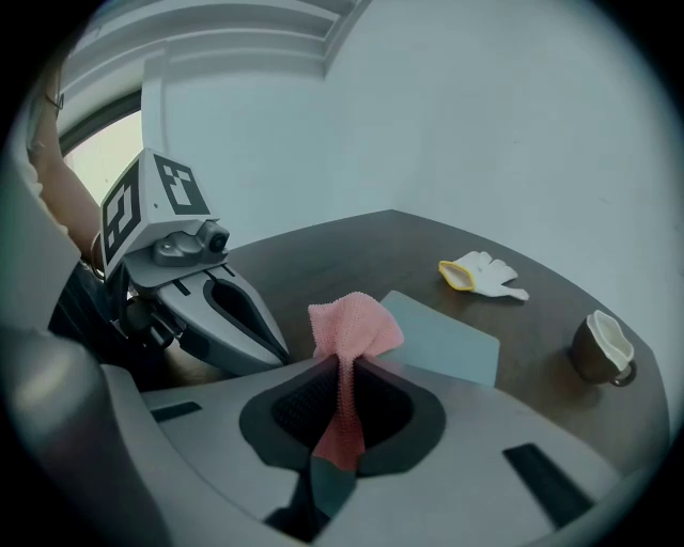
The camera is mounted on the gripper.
- Is distance camera to the pink cloth at pixel (351, 322) smaller than 5 centimeters? Reply YES or NO.
= NO
- Which is at less depth: the point at (269, 172) or the point at (320, 206)?
= point at (269, 172)
- Report the depth value at the point at (211, 159). Give it in cm.
= 34.6
- What's the camera's distance to the point at (205, 314) in cm?
= 8.6
- What depth would a depth sensor at the camera report for the point at (387, 166) in cm?
= 64.5
